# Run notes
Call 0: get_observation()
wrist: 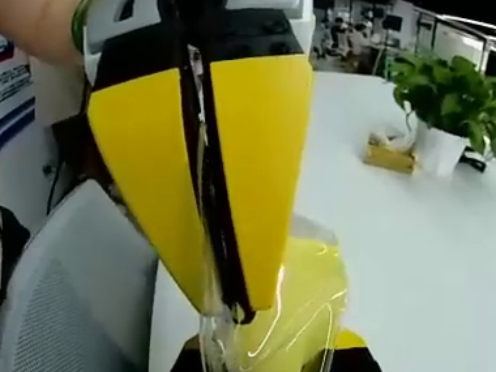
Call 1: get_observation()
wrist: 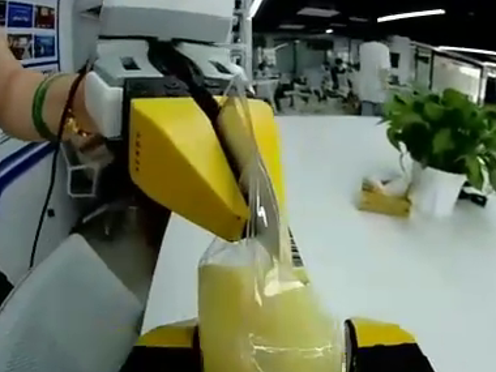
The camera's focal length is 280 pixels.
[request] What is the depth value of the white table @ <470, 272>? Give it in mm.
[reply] ~390 mm
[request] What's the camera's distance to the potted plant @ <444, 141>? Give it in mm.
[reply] ~455 mm
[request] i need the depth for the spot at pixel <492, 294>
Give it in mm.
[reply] ~325 mm
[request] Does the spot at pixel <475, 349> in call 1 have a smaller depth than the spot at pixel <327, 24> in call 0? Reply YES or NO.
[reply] YES
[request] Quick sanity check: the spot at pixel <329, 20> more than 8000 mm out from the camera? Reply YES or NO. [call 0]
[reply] NO
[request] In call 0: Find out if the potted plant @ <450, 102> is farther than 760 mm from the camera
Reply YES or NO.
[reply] NO
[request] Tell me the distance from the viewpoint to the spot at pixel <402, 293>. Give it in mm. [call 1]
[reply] ~384 mm
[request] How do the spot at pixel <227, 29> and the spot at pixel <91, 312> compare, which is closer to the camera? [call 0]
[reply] the spot at pixel <227, 29>
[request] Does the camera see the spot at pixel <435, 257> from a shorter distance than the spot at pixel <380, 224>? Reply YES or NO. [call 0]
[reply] YES
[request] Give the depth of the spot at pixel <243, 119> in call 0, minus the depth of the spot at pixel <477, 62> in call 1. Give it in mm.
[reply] -3860 mm
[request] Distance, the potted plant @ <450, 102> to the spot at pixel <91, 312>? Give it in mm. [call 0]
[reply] ~734 mm
